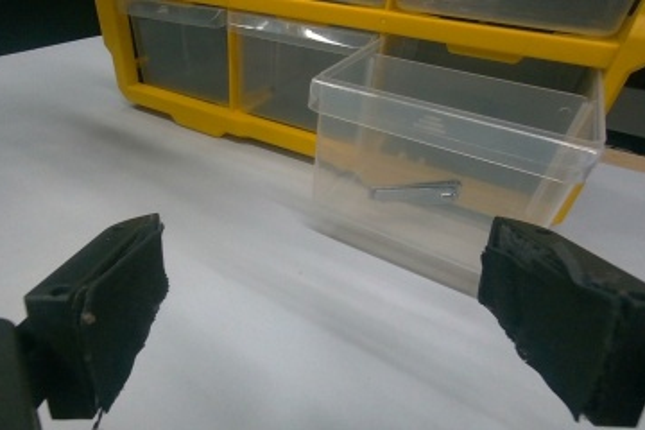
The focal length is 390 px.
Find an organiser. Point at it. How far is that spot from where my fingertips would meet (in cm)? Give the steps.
Where the fingertips would meet: at (313, 237), depth ≈ 11.2 cm
Organiser: at (455, 147), depth ≈ 16.1 cm
Forward = object depth - fingertip depth = 16.1 - 11.2 = 4.9 cm
Right of the fingertips ≈ 6.3 cm
Down from the fingertips ≈ -3.4 cm
Total distance = sqrt(forward^2 + right^2 + down^2) = sqrt(4.9^2 + 6.3^2 + (-3.4)^2) = 8.7 cm
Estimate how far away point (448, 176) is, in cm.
17.9
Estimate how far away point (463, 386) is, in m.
0.171
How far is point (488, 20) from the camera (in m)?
0.216
